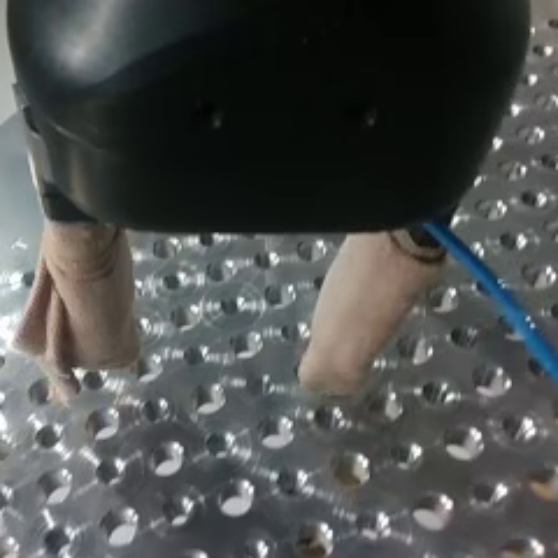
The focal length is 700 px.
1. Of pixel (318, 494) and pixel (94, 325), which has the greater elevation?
pixel (94, 325)
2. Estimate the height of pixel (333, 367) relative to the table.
approx. 3.1 centimeters
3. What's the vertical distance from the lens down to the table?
approx. 16.0 centimeters
